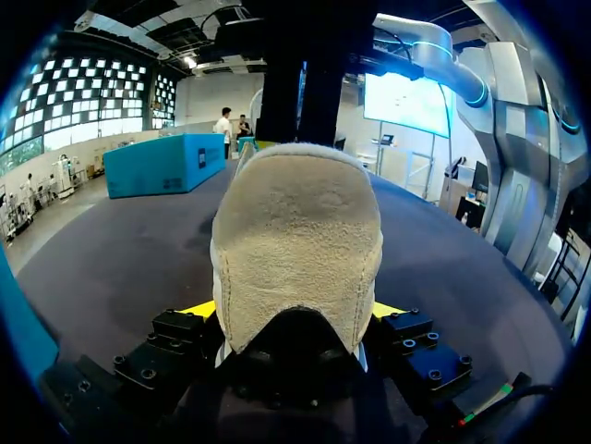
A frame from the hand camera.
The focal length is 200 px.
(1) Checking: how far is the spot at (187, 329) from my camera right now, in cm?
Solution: 6.8 cm
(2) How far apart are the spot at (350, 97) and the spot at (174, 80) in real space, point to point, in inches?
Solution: 239.5 in
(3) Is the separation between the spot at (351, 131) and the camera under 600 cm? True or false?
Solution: true
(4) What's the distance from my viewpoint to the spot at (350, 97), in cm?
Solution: 465.9 cm
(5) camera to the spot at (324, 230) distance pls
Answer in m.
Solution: 0.073 m
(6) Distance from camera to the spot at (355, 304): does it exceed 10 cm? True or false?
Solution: false
